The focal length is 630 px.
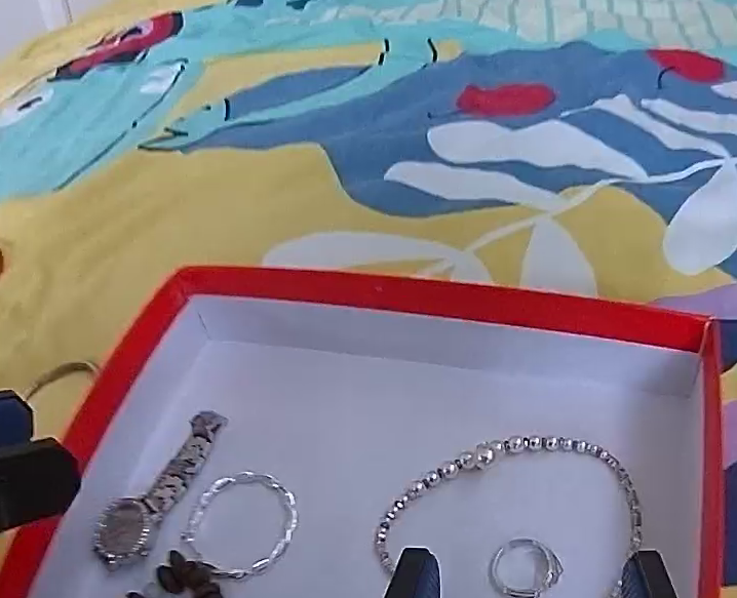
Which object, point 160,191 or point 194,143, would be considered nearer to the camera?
point 160,191

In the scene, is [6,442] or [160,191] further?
[160,191]

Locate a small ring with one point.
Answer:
[524,566]

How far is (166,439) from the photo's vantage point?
0.24 meters

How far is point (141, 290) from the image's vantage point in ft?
1.04

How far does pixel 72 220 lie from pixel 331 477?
29.7 centimetres

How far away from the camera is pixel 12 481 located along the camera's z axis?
12.1 centimetres

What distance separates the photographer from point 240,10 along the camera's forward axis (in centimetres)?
69.8

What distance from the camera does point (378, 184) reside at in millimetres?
330

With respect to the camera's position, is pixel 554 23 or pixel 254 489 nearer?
pixel 254 489

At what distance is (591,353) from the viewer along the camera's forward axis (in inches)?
7.94

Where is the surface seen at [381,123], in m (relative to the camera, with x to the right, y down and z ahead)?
(0.004, -0.109, 0.386)

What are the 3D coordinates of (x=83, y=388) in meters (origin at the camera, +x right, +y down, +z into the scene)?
(-0.137, 0.036, 0.278)

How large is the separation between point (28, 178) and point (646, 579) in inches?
21.39

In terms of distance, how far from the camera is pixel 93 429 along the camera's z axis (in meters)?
0.21

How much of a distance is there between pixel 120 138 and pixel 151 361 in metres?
0.32

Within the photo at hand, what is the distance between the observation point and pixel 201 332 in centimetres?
26.7

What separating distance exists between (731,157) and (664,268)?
0.373 ft
